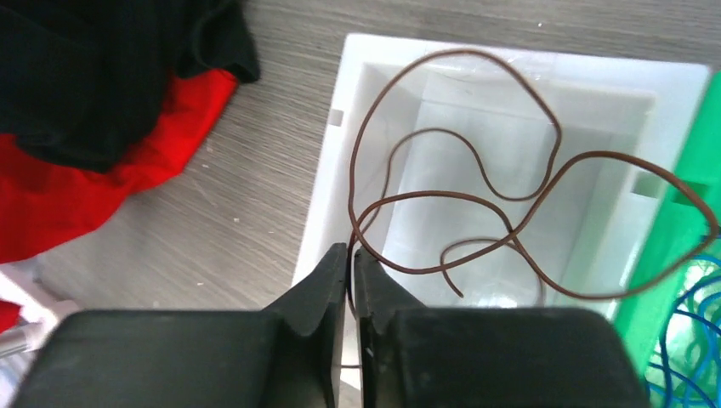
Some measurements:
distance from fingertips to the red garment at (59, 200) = 30.9 cm
